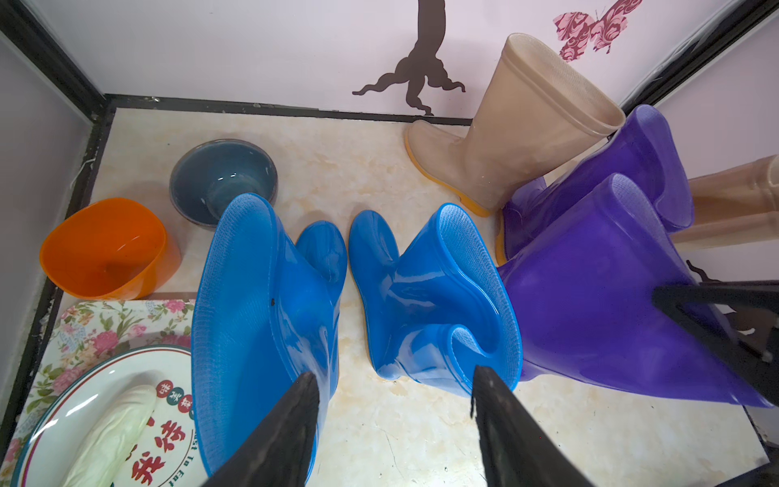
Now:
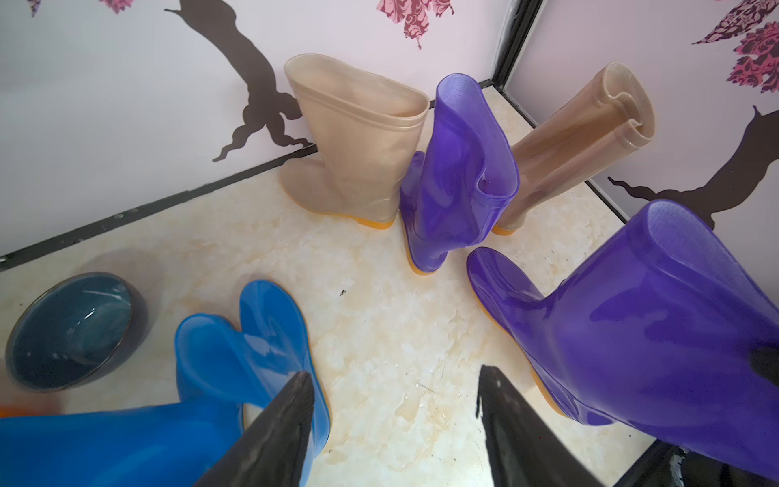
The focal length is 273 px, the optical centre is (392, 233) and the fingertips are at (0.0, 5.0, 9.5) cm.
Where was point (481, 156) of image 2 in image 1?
[660, 182]
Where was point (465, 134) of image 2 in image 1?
[646, 159]
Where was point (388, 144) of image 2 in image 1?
[561, 140]
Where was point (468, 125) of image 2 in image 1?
[654, 152]
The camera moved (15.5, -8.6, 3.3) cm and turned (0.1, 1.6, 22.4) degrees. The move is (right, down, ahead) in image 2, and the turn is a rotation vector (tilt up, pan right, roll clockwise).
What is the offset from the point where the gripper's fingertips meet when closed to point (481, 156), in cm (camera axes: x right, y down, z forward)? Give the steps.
Same point in image 1: (660, 182)
Lens distortion: small
Without the rotation = (660, 182) rotated by (-0.1, -1.6, -22.4) degrees = (607, 89)
Disparity in x = 607 - 481 = 126 px
Pixels from centre = 607 - 392 = 215 px
Depth = (focal length * move right - pixels from centre * move ahead) / disparity = (273 * 15.5 - 215 * 3.3) / 126 = (4231.5 - 709.5) / 126 = 3522 / 126 = 28.0 cm
Right of the camera: about 9.1 cm
Down from the camera: about -7.4 cm
From the fingertips = (right, down, depth) - fingertips = (9.1, -7.4, 28.0) - (0.0, 5.0, 9.5) = (9.1, -12.4, 18.5) cm
Between the fingers? no
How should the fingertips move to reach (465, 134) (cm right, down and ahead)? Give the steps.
Same point in image 1: (646, 159)
Lens distortion: small
Without the rotation = (646, 159) rotated by (-0.1, -1.6, -22.4) degrees = (586, 74)
Disparity in x = 586 - 465 = 121 px
Pixels from centre = 586 - 392 = 194 px
Depth = (focal length * move right - pixels from centre * move ahead) / disparity = (273 * 15.5 - 194 * 3.3) / 121 = (4231.5 - 640.2) / 121 = 3591.3 / 121 = 29.7 cm
Right of the camera: about 8.0 cm
Down from the camera: about -10.1 cm
From the fingertips = (right, down, depth) - fingertips = (8.0, -10.1, 29.7) - (0.0, 5.0, 9.5) = (8.0, -15.1, 20.2) cm
Between the fingers? no
